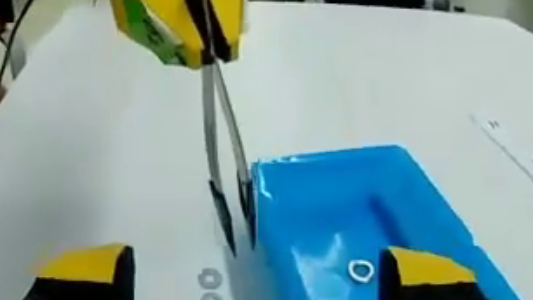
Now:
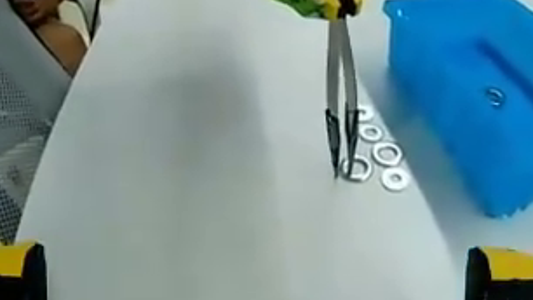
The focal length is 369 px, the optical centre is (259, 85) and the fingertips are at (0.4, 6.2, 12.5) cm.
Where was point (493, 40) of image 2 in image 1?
[384, 196]
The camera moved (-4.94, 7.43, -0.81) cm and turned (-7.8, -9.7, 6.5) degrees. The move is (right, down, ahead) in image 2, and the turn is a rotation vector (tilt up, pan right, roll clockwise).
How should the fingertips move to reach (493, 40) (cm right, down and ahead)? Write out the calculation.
Match in image 1: (384, 196)
Lens distortion: too large to triangulate
Depth by eye ≈ 26.8 cm
Right of the camera ≈ 20.0 cm
Down from the camera ≈ -3.8 cm
From the fingertips = (right, down, depth) - fingertips = (20.0, -3.8, 26.8) - (0.4, 6.2, 12.5) = (19.6, -10.0, 14.3) cm
Is that point where the fingertips would close? no
